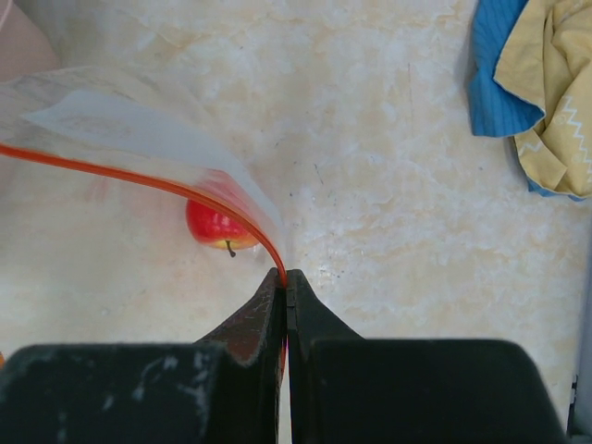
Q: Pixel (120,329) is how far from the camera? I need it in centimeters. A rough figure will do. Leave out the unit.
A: 38
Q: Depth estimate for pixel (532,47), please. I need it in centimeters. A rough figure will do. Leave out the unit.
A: 41
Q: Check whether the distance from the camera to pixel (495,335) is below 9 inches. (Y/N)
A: N
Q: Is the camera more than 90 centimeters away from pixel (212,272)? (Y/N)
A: N
